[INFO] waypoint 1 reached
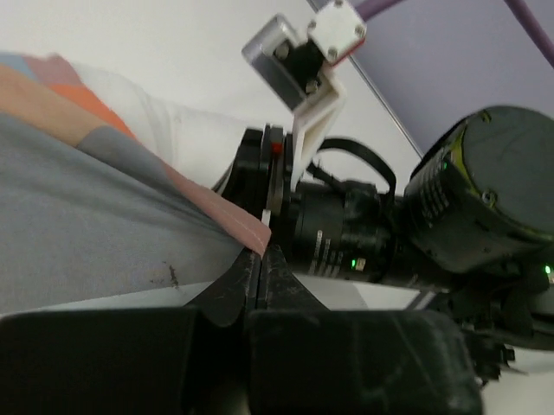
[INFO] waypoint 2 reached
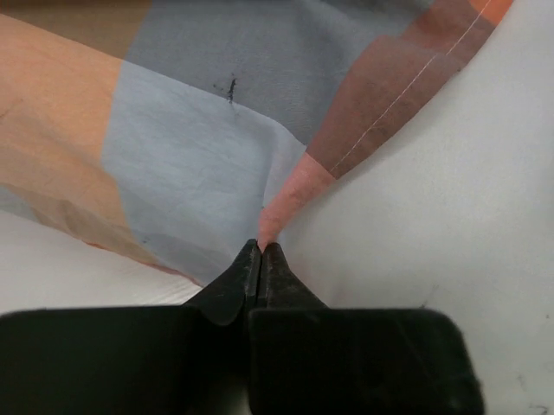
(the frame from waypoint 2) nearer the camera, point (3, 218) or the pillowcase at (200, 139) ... pillowcase at (200, 139)
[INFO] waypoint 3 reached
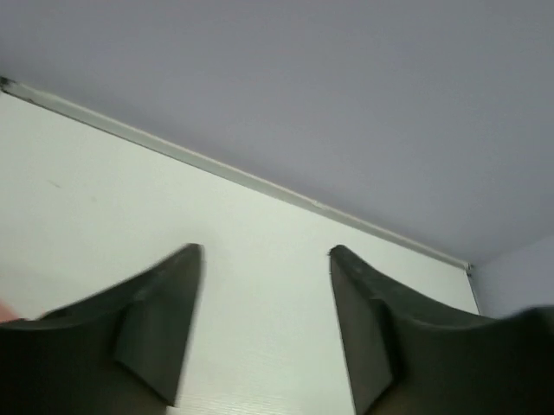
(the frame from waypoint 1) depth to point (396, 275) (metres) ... 0.19
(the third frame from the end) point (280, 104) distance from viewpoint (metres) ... 0.54
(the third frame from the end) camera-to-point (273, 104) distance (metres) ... 0.53
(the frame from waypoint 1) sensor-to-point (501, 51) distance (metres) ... 0.54
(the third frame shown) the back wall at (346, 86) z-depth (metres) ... 0.55
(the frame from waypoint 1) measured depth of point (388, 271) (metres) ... 0.19
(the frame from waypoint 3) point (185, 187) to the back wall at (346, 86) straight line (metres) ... 0.32
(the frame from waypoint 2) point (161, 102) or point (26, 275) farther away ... point (26, 275)
